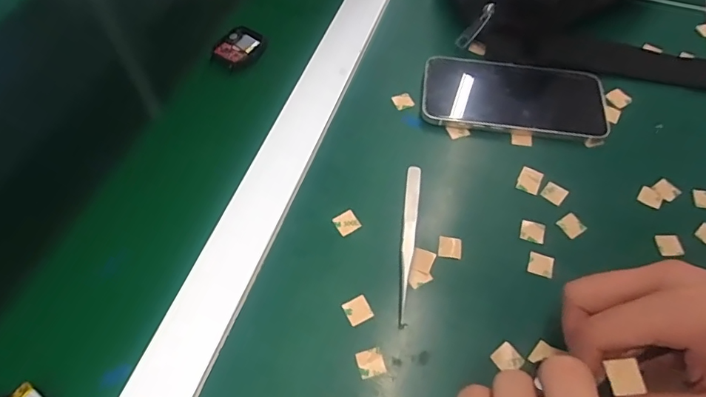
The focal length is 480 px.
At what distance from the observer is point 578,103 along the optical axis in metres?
0.388

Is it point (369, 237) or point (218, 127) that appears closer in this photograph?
point (369, 237)

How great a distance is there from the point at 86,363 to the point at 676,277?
1077 millimetres

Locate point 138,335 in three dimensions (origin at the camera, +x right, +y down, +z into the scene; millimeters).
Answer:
(-471, 299, 1046)

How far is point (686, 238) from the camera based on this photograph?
0.332 m

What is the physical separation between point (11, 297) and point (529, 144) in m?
1.025

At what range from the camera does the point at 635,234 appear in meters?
0.333

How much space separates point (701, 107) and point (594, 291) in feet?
0.816

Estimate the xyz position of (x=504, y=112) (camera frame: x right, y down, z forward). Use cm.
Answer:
(11.9, -6.7, 37.6)

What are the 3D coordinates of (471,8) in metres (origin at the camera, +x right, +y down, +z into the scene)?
(0.106, -0.170, 0.426)

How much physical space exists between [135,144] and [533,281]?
0.953 metres

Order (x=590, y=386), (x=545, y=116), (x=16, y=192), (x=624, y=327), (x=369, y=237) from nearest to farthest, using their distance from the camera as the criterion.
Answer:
(x=590, y=386)
(x=624, y=327)
(x=545, y=116)
(x=369, y=237)
(x=16, y=192)

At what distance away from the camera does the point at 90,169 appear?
40.26 inches

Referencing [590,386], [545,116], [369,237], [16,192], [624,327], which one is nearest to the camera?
[590,386]

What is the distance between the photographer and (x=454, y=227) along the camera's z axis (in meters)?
0.331

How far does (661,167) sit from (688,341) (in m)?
0.186

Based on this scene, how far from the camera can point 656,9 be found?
1.511 feet

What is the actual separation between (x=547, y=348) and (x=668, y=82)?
0.895 feet

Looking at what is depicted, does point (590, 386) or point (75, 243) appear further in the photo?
point (75, 243)

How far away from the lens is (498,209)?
343 mm

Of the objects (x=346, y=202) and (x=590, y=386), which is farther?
(x=346, y=202)

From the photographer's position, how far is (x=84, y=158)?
1006 mm

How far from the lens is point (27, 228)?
0.974 metres
